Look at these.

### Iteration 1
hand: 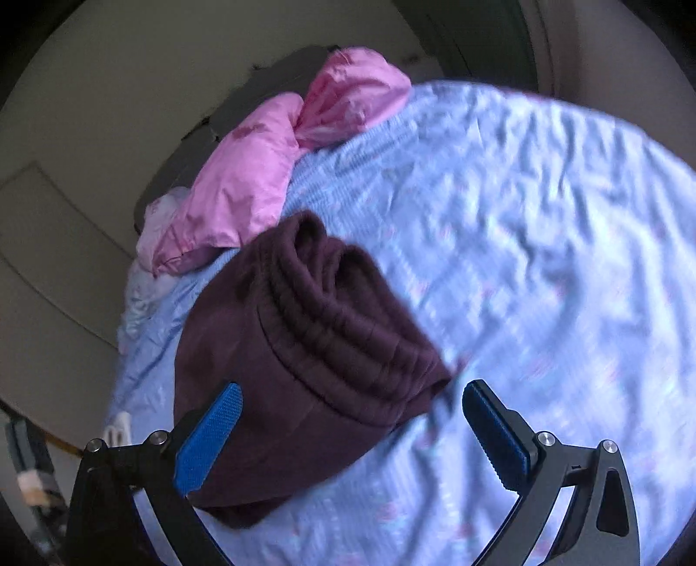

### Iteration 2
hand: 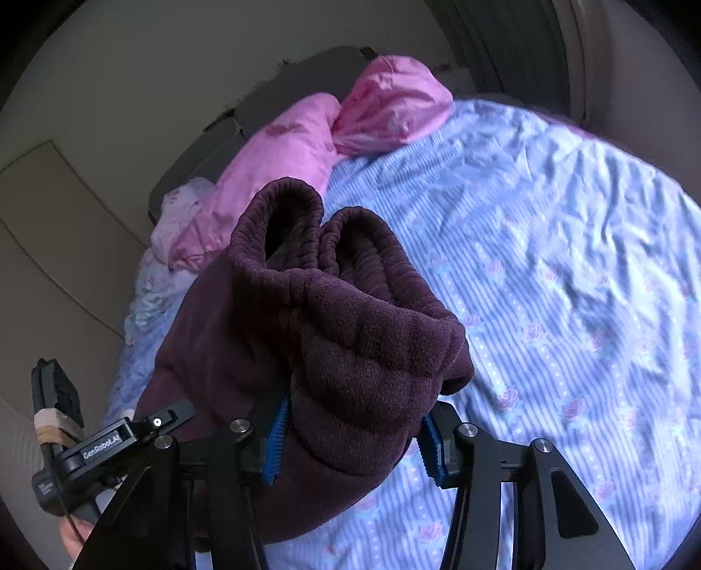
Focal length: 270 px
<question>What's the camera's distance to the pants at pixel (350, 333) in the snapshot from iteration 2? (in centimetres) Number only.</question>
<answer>8.0</answer>
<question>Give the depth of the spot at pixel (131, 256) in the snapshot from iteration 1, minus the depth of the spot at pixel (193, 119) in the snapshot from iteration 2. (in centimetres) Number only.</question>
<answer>49.3</answer>
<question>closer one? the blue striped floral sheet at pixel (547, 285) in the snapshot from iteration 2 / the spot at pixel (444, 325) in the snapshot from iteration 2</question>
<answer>spot at pixel (444, 325) in the snapshot from iteration 2</answer>
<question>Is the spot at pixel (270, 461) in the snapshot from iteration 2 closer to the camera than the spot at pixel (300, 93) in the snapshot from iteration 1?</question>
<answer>Yes.</answer>
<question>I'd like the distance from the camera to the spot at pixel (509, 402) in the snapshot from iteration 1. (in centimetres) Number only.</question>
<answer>15.9</answer>
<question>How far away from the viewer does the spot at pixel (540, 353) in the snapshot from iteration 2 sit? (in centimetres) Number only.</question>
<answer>18.6</answer>
